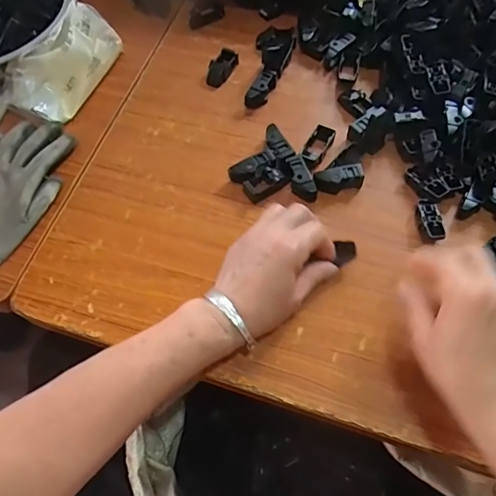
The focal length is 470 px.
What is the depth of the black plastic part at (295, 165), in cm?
50.1
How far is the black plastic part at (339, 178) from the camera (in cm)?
49.0
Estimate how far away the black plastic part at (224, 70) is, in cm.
57.1
